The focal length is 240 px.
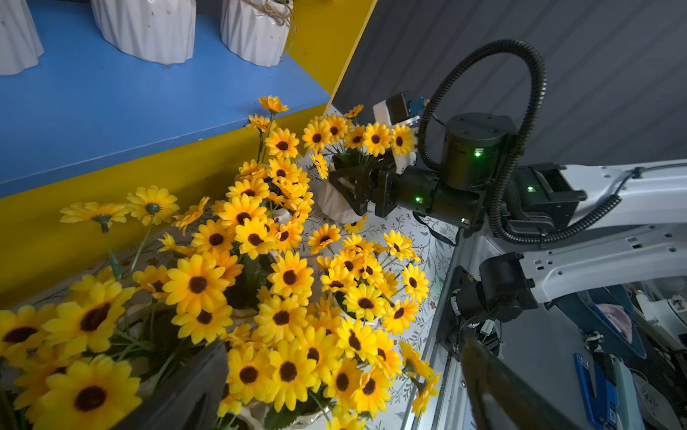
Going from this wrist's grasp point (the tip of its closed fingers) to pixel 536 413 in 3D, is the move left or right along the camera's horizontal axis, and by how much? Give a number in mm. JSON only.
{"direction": "right", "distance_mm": 48}

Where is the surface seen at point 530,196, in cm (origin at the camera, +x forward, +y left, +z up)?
(25.7, -19.9, 1.8)

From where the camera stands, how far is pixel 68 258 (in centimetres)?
24.6

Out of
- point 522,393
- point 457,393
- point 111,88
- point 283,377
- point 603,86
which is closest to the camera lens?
point 522,393

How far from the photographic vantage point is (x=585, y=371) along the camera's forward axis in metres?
0.558

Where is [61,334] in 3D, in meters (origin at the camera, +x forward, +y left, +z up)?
(0.124, 0.146, -0.058)

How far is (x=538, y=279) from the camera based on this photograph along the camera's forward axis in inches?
14.57

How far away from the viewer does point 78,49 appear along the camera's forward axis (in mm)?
234

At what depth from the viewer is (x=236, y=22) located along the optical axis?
12.88 inches

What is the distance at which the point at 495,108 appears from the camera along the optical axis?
1.861 ft

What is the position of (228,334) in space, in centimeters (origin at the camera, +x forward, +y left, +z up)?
(18.0, 8.6, -8.4)

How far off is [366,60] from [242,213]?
24.89 inches

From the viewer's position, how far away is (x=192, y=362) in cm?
8.0

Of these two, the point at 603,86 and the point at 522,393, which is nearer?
the point at 522,393

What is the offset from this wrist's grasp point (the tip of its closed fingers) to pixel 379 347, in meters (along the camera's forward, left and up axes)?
(0.107, -0.030, -0.053)

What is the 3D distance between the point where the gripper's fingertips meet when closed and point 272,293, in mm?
94

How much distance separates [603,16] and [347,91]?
1.798 ft

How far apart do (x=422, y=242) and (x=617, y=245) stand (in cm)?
29.9

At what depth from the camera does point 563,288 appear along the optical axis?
0.365m

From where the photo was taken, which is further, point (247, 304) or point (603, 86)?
point (603, 86)

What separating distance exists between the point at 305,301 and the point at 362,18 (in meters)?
0.371

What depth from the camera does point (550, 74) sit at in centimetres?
49.4

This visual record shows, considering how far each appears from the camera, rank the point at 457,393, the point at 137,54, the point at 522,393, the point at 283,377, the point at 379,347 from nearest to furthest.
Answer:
1. the point at 522,393
2. the point at 283,377
3. the point at 379,347
4. the point at 137,54
5. the point at 457,393

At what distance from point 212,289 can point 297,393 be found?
88 mm

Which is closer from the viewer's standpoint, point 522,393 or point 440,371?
point 522,393

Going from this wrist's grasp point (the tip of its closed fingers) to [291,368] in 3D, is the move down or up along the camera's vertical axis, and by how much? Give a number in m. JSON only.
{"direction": "down", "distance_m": 0.050}

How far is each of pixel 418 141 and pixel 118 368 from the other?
298 millimetres
